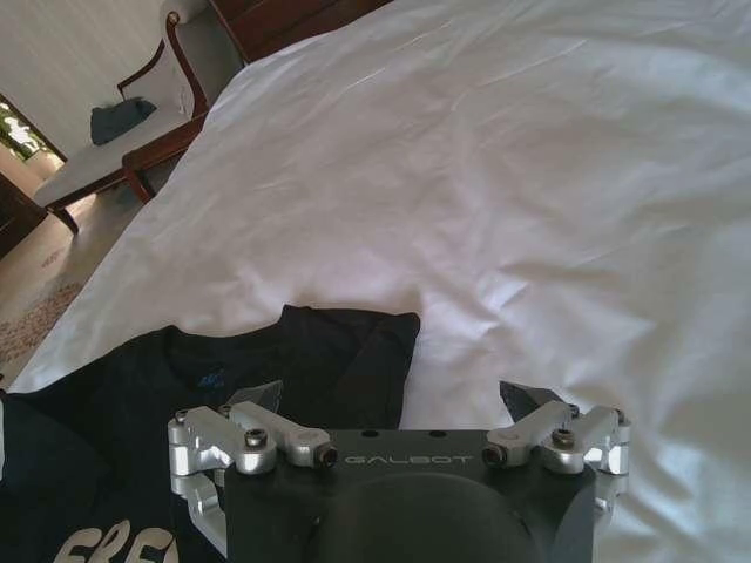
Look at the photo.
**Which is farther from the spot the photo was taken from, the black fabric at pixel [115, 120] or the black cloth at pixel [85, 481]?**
the black fabric

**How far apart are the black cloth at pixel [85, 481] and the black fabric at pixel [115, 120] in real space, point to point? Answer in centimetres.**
346.6 cm

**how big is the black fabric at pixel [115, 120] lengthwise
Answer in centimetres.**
44.9 cm

